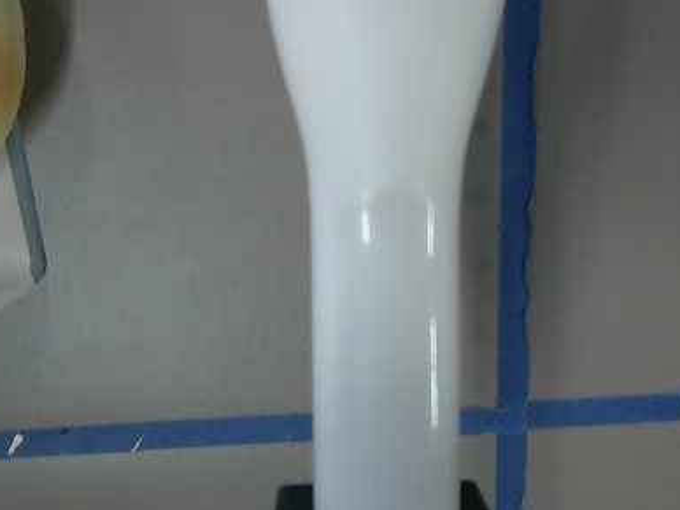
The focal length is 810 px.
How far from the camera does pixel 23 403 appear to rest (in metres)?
0.252

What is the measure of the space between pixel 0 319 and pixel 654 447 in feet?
0.683

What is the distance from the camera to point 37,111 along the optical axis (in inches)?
8.87

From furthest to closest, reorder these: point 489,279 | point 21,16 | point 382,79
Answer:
point 489,279 > point 21,16 > point 382,79

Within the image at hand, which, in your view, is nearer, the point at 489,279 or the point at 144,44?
the point at 144,44

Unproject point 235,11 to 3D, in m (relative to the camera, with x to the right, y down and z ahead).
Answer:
(-0.028, -0.066, 0.218)

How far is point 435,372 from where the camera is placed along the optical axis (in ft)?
0.432

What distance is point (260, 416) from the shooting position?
256mm

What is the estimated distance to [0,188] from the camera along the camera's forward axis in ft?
0.758

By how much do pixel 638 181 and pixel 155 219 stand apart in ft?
0.459

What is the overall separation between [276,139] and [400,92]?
10.7 centimetres

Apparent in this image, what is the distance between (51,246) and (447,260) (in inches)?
5.75

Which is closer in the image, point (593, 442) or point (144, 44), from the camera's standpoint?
point (144, 44)

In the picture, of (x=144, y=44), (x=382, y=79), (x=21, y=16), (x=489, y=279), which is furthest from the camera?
(x=489, y=279)

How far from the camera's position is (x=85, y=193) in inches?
9.17

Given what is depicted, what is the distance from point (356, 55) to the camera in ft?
0.411

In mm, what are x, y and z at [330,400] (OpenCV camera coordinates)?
(-2, 24, 133)

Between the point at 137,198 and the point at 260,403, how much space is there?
0.074 meters

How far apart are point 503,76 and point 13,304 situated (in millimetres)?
158

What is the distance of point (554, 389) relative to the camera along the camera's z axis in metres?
0.256

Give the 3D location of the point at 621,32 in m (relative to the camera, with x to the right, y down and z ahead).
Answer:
(0.077, -0.061, 0.223)

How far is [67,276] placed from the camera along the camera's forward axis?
24.0 centimetres

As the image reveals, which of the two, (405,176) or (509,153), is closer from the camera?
(405,176)
